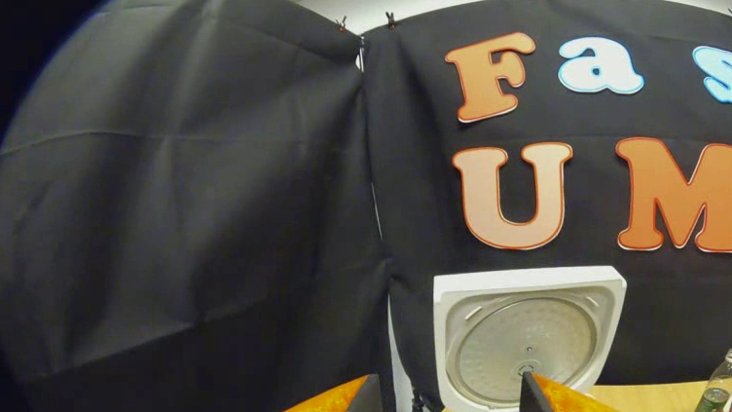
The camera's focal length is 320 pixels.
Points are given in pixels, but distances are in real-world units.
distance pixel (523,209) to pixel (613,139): 320 mm
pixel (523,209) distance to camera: 720 mm
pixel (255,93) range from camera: 748 mm
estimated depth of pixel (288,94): 844 mm
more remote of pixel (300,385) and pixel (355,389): pixel (300,385)
